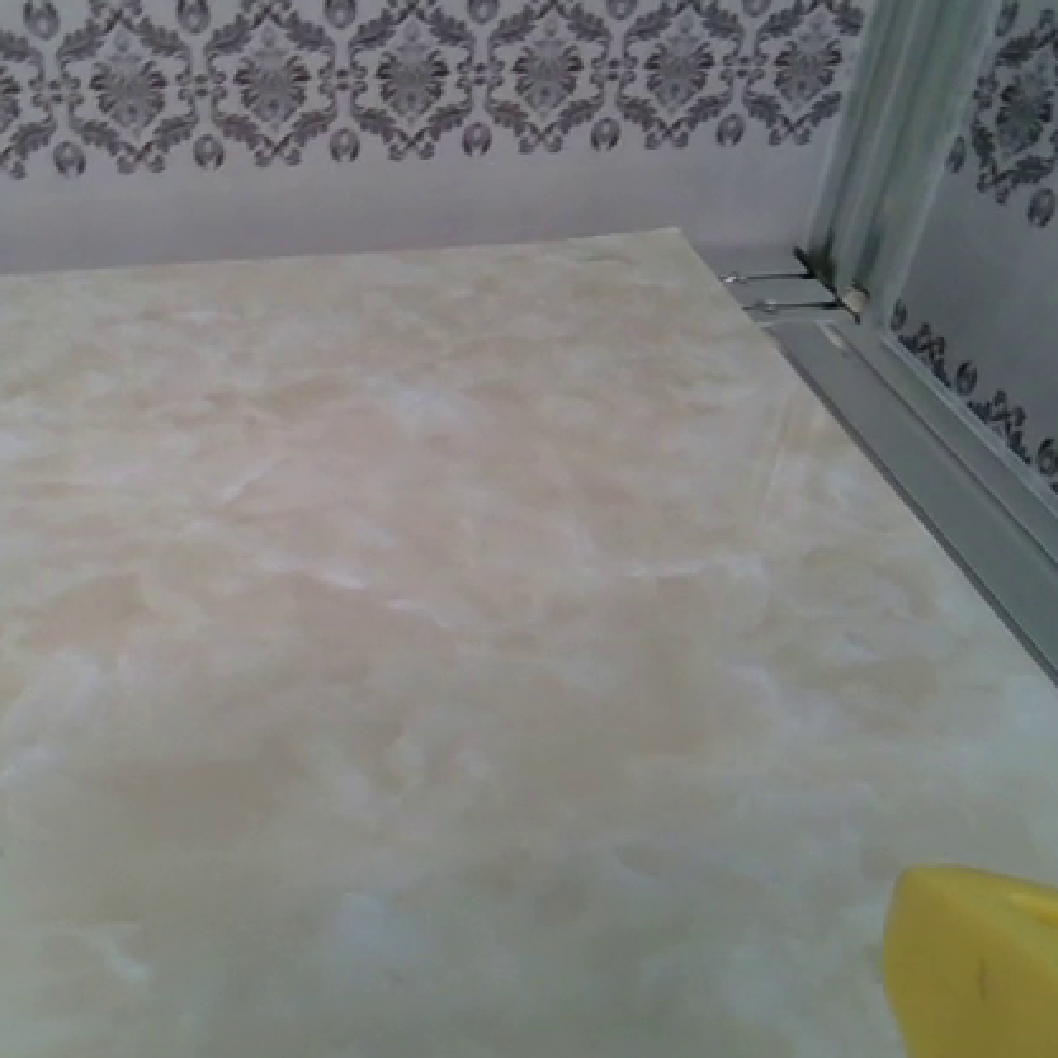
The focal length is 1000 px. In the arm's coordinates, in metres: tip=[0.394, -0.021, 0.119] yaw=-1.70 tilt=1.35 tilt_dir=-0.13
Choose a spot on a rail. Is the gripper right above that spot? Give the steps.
Rail: pixel (1005, 523)
Going straight down, the gripper lands: below the image
Gap right in the image ≈ 0.210 m
Gap up in the image ≈ 0.215 m
Image right, in the arm's axes = (cos(yaw), sin(yaw)) = (cos(-1.70), sin(-1.70)) = (-0.129, -0.992)
Image up, in the arm's axes = (-sin(yaw), cos(yaw)) = (0.992, -0.129)
Move = gap right · image right + gap up · image up = 0.210 · (-0.129, -0.992) + 0.215 · (0.992, -0.129) = (0.186, -0.236) m
New position = tip + move = (0.394, -0.021) + (0.186, -0.236) = (0.580, -0.257) m
Length of the move = √(0.186² + (-0.236)²) = 0.300 m
Lined up (within 0.02 m)? 0.300 ≥ 0.02, so no
